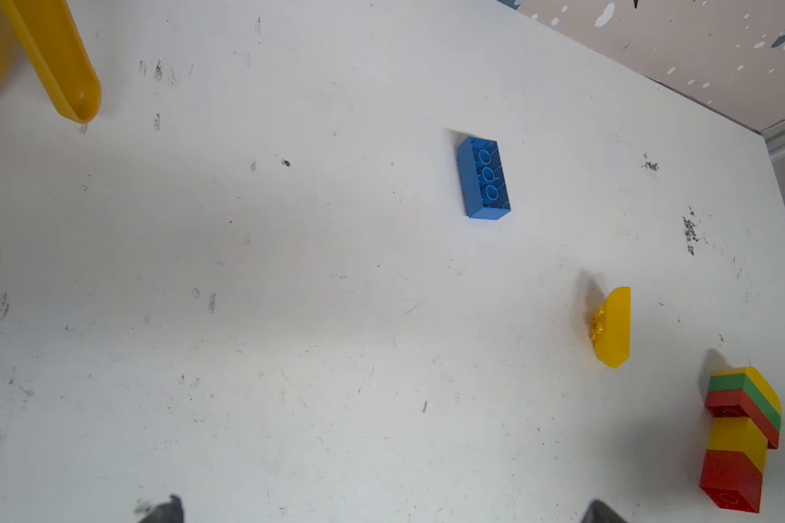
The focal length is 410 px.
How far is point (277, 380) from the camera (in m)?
0.253
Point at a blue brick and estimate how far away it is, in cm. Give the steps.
Location: (480, 162)
Edges: (474, 137), (490, 219)
Apparent size = sqrt((490 - 474)**2 + (219 - 137)**2) = 84 px
Physical size ~ 7.1 cm
Distance = focal length * physical size / apparent size = 410 * 7.1 / 84 = 34.7 cm
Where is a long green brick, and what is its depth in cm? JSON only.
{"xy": [725, 383], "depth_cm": 42.7}
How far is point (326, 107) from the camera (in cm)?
32.1
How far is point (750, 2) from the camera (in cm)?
50.5
